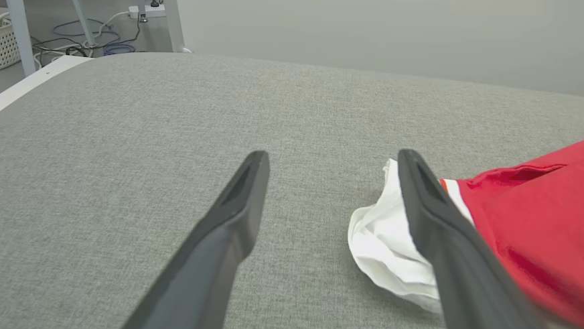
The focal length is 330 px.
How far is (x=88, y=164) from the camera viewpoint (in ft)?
0.872

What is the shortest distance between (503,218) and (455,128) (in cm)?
13.0

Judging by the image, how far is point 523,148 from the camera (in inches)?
11.34

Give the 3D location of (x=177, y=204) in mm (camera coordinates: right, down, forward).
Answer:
(-79, 27, 235)

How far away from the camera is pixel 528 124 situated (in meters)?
0.321

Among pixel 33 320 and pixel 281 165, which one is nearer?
pixel 33 320

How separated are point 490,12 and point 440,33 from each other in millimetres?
90

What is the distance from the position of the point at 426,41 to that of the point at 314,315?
56.9cm

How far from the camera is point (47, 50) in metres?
1.181

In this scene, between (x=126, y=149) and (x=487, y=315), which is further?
(x=126, y=149)

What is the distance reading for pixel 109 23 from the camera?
1447 mm

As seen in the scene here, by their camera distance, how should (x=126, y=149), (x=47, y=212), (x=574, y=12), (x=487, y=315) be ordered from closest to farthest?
(x=487, y=315) < (x=47, y=212) < (x=126, y=149) < (x=574, y=12)

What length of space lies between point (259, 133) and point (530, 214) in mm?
214

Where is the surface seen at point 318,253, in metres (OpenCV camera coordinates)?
(0.017, 0.055, 0.209)

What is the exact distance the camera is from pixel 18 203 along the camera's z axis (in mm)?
237

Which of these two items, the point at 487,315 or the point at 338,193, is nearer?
the point at 487,315

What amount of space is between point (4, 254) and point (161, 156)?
0.112m

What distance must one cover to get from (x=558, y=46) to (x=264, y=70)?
1.799 feet

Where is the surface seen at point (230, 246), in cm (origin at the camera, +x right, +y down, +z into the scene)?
(-1.4, 1.9, 7.8)

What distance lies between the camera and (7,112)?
0.342m

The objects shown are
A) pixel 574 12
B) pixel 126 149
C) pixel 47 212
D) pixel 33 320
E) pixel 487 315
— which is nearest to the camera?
pixel 487 315

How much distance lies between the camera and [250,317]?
0.184 meters

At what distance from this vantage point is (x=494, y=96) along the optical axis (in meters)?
0.375
